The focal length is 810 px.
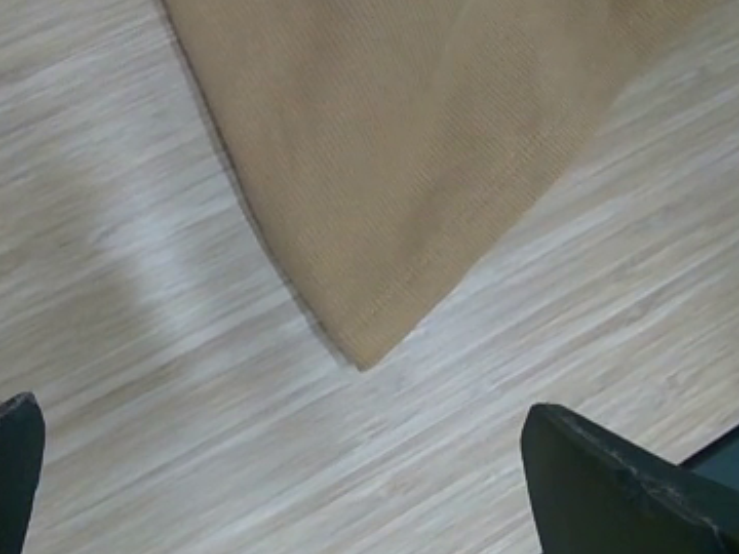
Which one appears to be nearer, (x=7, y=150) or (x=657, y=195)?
(x=7, y=150)

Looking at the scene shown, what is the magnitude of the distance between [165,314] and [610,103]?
17.2 cm

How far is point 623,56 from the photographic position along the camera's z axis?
0.967 ft

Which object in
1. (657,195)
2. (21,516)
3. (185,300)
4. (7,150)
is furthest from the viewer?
(657,195)

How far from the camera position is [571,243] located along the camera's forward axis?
29.1 centimetres

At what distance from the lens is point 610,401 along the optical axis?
0.302 metres

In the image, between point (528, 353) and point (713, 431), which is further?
point (713, 431)

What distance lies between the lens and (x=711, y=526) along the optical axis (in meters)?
0.089

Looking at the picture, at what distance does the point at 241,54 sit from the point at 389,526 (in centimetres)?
16.1

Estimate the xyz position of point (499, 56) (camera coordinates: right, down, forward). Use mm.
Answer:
(43, -73, 277)

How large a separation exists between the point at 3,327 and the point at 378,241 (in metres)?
0.118

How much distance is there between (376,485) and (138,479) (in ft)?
0.259

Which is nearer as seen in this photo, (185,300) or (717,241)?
(185,300)

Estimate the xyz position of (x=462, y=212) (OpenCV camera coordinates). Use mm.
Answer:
(31, -21, 275)

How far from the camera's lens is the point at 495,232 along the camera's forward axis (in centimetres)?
28.0

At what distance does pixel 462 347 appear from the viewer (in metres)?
0.278

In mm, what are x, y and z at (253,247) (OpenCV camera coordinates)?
(-36, -9, 249)

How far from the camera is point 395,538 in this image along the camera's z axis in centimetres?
27.2

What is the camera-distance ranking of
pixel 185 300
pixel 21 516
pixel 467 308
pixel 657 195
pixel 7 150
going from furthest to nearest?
pixel 657 195, pixel 467 308, pixel 185 300, pixel 7 150, pixel 21 516

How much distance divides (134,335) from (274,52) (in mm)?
96

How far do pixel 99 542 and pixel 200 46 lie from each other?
153 mm

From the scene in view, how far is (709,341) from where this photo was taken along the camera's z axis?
0.317 m

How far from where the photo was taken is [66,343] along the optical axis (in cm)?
22.9
